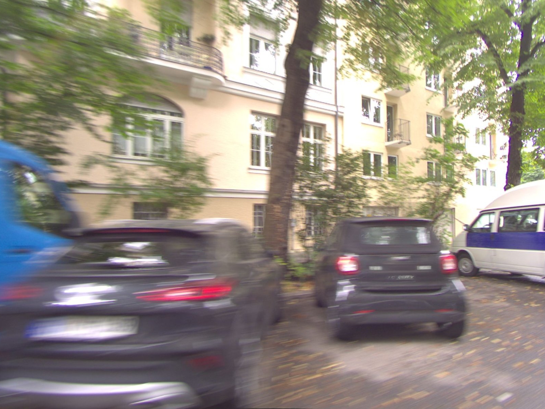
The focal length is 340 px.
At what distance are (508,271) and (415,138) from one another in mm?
11647

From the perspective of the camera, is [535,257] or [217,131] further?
[217,131]

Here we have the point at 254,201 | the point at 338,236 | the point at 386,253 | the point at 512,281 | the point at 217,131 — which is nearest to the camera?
the point at 386,253

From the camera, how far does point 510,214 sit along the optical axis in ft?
28.0

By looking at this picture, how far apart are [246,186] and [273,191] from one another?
6402mm

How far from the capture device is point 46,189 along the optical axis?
371 centimetres

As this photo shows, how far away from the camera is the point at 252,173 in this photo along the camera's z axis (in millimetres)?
14142

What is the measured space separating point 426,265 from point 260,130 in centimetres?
1152

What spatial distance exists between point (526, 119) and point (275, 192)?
41.8 feet

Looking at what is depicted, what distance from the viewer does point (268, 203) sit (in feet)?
25.3

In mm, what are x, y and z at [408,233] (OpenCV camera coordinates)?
(1798, 363, 4398)

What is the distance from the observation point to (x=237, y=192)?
13628 mm

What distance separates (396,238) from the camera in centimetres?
441

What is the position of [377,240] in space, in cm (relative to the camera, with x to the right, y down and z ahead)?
(139, 46, 445)

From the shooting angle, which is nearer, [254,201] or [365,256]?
[365,256]

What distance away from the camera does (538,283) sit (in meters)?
7.58

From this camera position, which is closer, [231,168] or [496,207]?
[496,207]

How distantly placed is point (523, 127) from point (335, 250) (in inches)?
534

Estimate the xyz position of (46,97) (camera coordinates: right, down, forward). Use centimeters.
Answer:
(-400, -181, 600)

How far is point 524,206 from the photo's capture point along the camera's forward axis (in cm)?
772

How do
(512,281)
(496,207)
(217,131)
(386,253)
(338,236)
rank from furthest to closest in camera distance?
(217,131) > (496,207) > (512,281) > (338,236) > (386,253)

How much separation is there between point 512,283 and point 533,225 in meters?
1.39

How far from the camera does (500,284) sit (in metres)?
7.54
